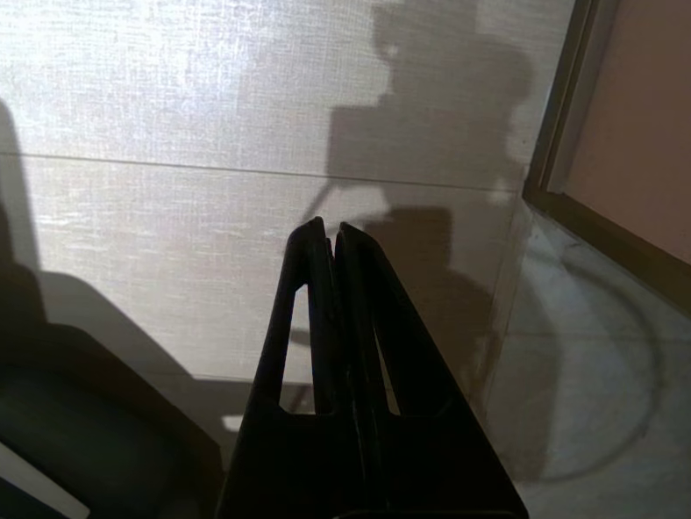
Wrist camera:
How far off is the spot at (x=20, y=237) from whoever took this picture (centimeters)? Reply in plain English.
Answer: It's about 46 centimetres away.
Quick one: depth of the spot at (x=187, y=247) (centimeters)? Reply in plain English.
Answer: The depth is 47 centimetres.
Work out how far the spot at (x=388, y=111) is from the camera's viewpoint. I need it in centimeters. Reply in plain English.
Answer: Estimated at 44 centimetres.
What's the spatial distance between the spot at (x=388, y=111) and the spot at (x=100, y=126) (centimeters)? Reply in plain English.
Answer: Roughly 22 centimetres.
Estimate how far the spot at (x=595, y=238) lies from the spot at (x=509, y=391) in the physical scene. I need it in centimeters. Reply in plain English.
Answer: ~22 centimetres
